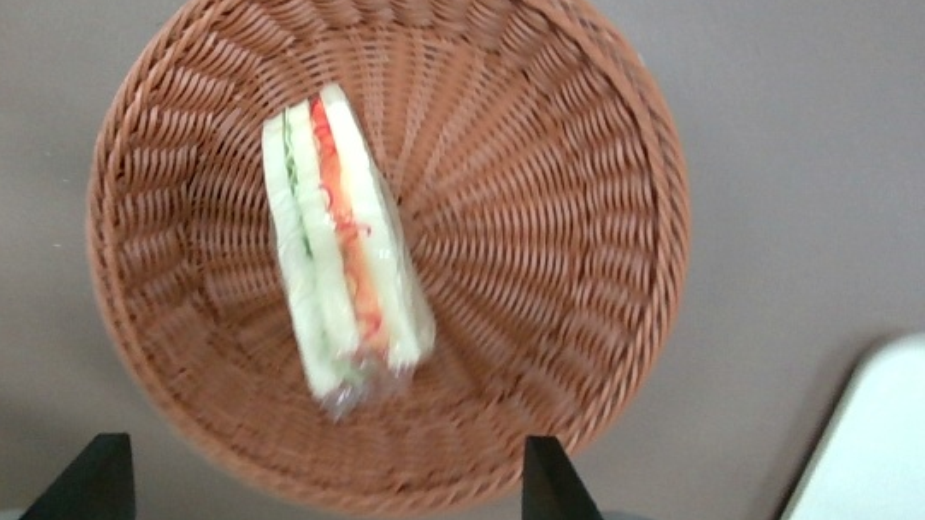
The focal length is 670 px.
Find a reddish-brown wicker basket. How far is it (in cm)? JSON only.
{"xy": [549, 154], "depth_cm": 35.4}
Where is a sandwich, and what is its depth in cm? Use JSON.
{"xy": [337, 252], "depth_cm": 28.1}
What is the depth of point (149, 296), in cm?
35.0
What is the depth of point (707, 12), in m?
0.351
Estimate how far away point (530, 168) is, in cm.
35.5
